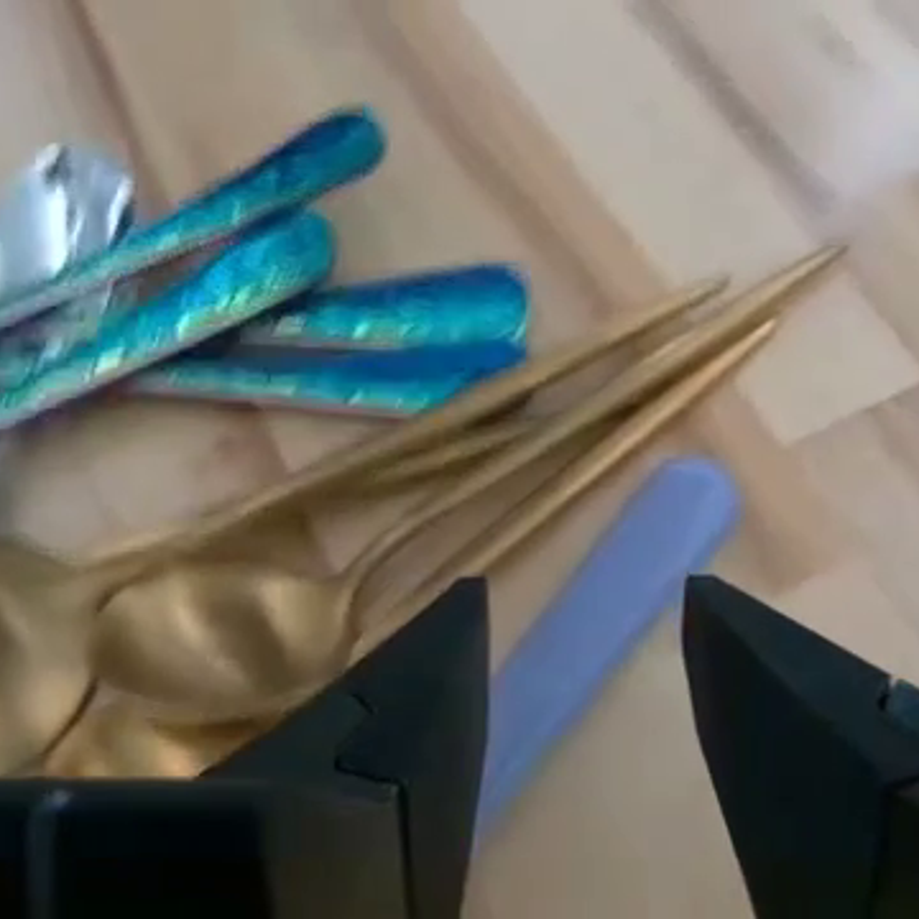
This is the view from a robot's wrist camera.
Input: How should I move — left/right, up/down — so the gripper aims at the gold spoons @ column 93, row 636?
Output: In the wrist camera view, aligning the jaws with the gold spoons @ column 93, row 636 takes a move of 7.8 centimeters to the left and 1.6 centimeters down.
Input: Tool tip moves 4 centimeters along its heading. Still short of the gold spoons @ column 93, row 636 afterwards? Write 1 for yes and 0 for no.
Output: 0
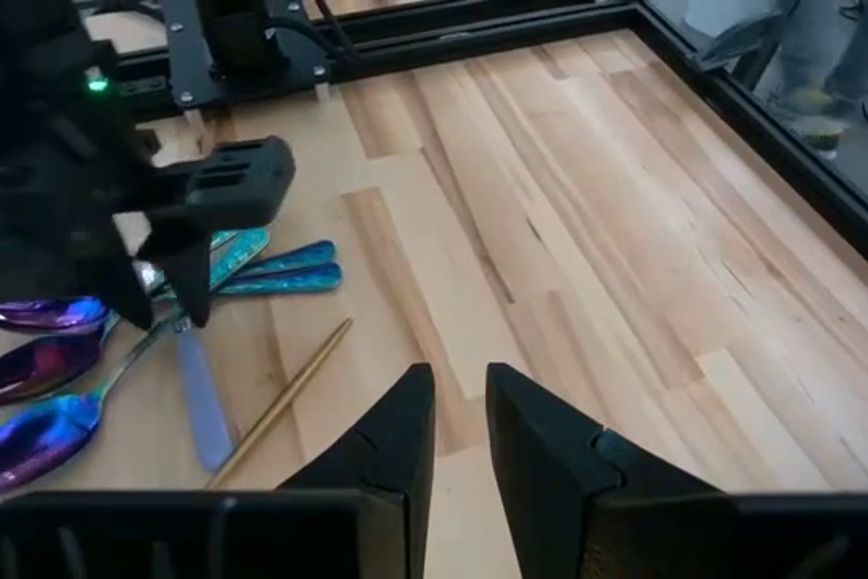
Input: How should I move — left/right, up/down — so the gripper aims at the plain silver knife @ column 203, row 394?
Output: In the wrist camera view, aligning the jaws with the plain silver knife @ column 203, row 394 takes a move of 13.1 centimeters to the left and 10.0 centimeters down.
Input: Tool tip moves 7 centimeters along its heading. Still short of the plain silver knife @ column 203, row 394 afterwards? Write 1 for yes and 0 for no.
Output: 1
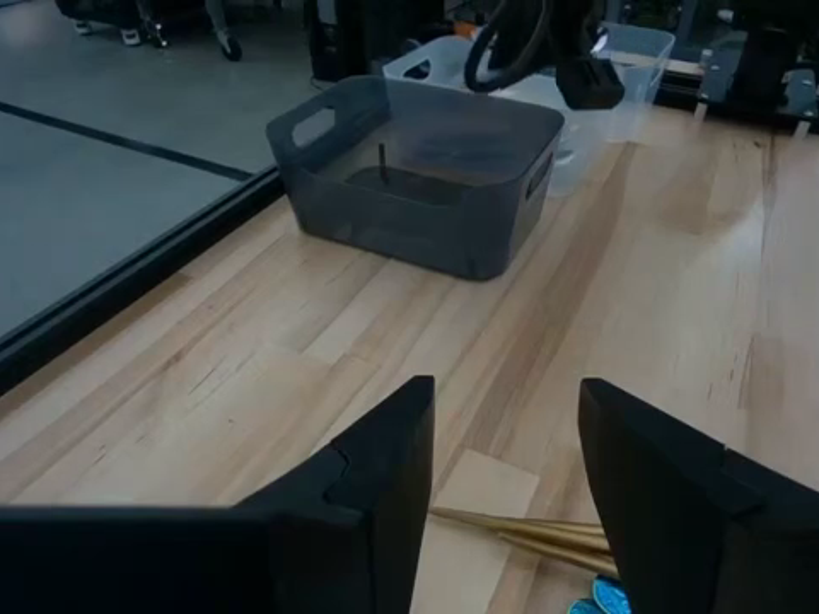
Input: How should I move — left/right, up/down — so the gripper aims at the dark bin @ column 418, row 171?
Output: In the wrist camera view, aligning the jaws with the dark bin takes a move of 5.3 centimeters to the left and 0.3 centimeters up.
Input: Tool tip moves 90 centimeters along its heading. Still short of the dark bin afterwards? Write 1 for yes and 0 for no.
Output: 0
